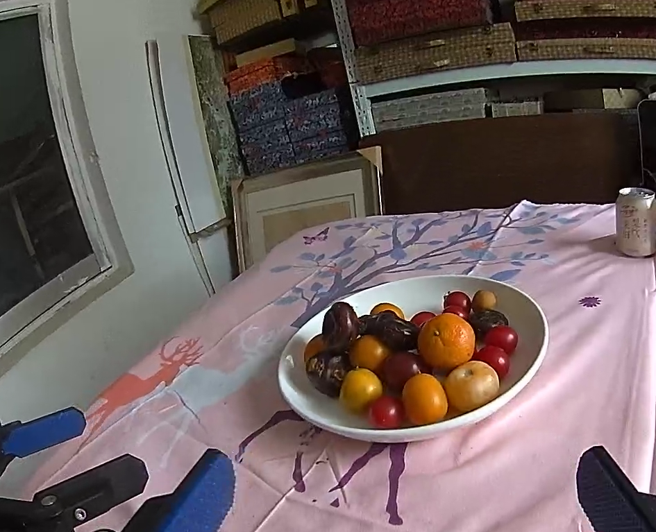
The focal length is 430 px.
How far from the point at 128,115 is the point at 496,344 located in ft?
5.03

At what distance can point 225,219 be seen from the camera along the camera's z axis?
1.80 metres

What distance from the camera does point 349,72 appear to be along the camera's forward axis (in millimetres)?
1418

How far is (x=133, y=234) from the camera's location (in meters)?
1.45

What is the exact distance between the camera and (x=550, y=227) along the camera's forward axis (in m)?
0.64

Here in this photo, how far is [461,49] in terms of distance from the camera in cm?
119.7

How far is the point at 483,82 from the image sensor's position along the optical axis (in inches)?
50.70

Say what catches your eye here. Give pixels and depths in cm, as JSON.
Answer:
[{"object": "bowl", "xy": [530, 318], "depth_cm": 37.1}]

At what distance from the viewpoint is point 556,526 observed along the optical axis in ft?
0.64

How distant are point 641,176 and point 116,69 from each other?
5.948 feet

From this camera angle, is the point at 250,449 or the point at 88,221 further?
the point at 88,221

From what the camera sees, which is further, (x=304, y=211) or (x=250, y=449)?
(x=304, y=211)

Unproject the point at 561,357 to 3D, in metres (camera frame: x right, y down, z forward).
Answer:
(0.214, 0.081, 0.345)

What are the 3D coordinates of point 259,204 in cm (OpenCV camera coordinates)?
(-27.5, -24.6, 169.4)

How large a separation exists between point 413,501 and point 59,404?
1292 mm

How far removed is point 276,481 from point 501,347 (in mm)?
225

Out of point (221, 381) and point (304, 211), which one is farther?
point (304, 211)

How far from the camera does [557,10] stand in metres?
0.99
